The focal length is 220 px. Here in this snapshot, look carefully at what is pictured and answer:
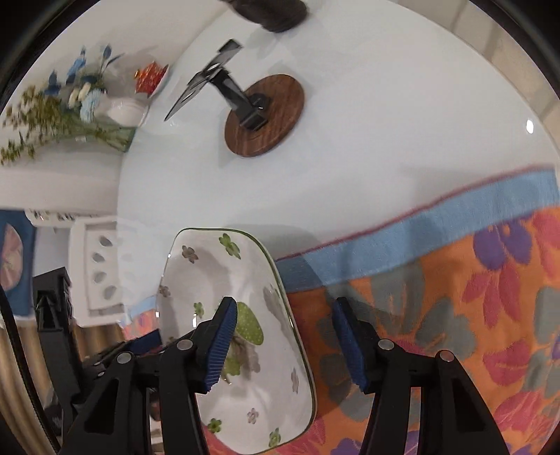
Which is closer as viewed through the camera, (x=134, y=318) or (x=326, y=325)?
(x=326, y=325)

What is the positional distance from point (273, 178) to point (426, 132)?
0.119m

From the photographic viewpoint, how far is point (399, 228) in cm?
10.2

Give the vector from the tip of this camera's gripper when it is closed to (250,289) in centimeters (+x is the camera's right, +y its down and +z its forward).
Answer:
(-2.3, -0.7, 2.1)

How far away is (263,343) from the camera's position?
0.144 metres

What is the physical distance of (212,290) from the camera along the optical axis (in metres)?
0.179

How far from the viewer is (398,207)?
4.24 inches

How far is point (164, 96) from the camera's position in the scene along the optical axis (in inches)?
15.14

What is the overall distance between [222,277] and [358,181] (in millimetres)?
123

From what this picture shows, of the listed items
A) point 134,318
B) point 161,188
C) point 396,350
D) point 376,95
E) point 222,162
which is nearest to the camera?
point 396,350

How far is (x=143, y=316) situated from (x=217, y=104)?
379 mm

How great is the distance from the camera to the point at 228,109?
8.25 inches

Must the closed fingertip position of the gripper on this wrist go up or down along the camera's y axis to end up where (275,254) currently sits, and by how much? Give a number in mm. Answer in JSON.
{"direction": "up", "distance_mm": 31}

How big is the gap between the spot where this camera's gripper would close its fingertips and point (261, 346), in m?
0.041

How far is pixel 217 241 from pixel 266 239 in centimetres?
3.8

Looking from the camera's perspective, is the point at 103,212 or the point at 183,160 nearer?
the point at 183,160

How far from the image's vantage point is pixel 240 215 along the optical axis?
7.23 inches

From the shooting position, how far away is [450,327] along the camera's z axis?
0.081 meters

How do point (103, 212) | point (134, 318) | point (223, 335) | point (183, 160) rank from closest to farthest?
point (223, 335)
point (183, 160)
point (134, 318)
point (103, 212)

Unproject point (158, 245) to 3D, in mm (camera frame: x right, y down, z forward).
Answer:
(-187, -4, 291)

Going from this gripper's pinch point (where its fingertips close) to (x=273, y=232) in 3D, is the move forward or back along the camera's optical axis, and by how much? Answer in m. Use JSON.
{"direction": "forward", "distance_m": 0.031}

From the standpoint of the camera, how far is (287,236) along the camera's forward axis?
153 millimetres

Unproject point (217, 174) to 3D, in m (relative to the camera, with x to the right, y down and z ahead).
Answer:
(-0.066, -0.076, 0.209)

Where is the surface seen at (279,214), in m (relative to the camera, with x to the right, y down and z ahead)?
(-0.001, -0.024, 0.158)

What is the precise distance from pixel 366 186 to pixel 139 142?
1.996ft

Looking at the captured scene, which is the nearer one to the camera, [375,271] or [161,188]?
[375,271]
